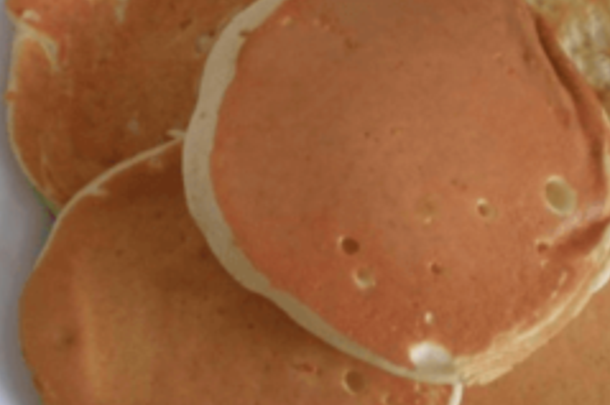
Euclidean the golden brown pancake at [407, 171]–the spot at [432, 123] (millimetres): 13
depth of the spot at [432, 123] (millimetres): 363
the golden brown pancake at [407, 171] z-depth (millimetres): 358
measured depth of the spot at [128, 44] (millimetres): 404
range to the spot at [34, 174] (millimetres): 388
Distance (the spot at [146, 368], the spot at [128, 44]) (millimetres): 83
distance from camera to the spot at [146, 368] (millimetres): 373
